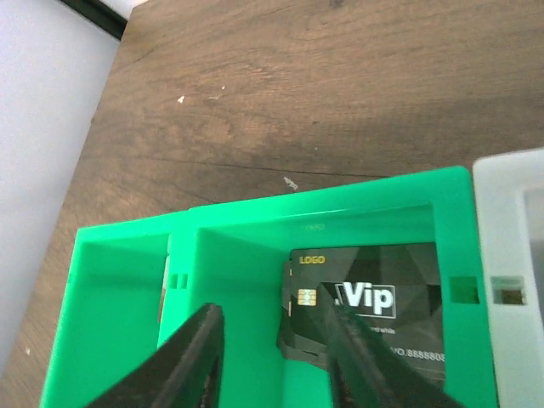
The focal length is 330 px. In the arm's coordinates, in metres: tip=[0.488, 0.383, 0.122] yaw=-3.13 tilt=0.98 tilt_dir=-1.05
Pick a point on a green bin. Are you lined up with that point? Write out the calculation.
Green bin: at (229, 248)
Going straight down, the gripper lands at: (378, 327)
Error right in the image ≈ -0.056 m
Error up in the image ≈ 0.037 m
Image right, in the arm's axes = (cos(yaw), sin(yaw)) = (cos(-3.13), sin(-3.13)) = (-1.000, -0.012)
Image up, in the arm's axes = (-sin(yaw), cos(yaw)) = (0.012, -1.000)
Move = error right × image right + error up × image up = -0.056 × (-1.000, -0.012) + 0.037 × (0.012, -1.000) = (0.056, -0.036) m
Target = tip + move = (0.488, 0.383) + (0.056, -0.036) = (0.544, 0.347) m
Length of the move = √(0.056² + (-0.036)²) = 0.067 m
Lined up (within 0.02 m)? 0.067 ≥ 0.02, so no
